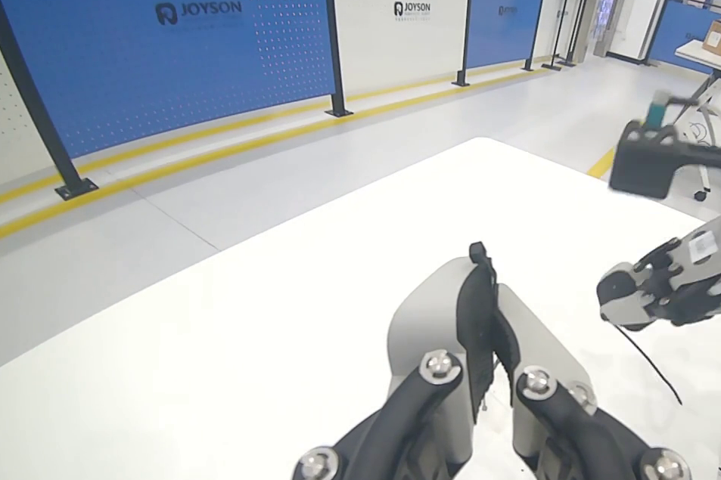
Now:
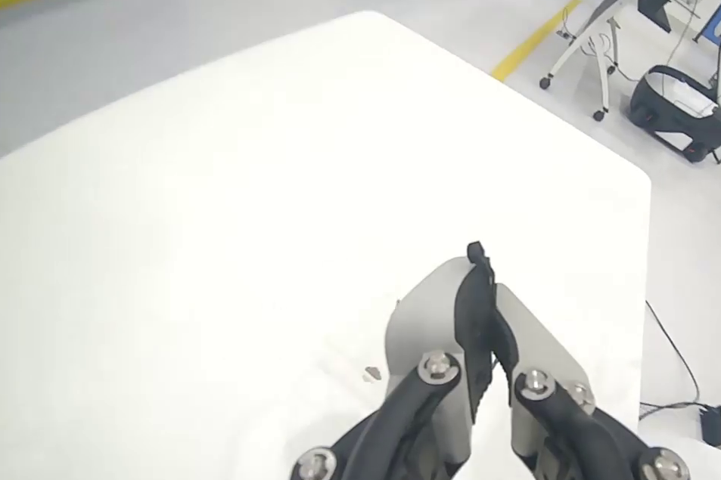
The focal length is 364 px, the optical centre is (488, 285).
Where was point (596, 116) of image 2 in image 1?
[697, 196]
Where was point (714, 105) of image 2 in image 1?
out of view
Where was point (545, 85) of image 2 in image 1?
hidden
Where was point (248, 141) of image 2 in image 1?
[393, 227]
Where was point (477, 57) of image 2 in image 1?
[575, 161]
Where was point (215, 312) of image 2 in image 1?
[365, 331]
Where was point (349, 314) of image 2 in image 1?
hidden
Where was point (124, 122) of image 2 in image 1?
[320, 219]
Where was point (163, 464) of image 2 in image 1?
[324, 421]
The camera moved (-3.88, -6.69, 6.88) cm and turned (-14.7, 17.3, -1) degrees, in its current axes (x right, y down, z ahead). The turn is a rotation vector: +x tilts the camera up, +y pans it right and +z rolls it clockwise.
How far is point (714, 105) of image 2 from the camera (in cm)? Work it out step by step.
Match in image 1: out of view, so can't triangulate
Depth ~ 220.1 cm
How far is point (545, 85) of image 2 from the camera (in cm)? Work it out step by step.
Match in image 1: hidden, so can't triangulate
Depth ~ 222.3 cm
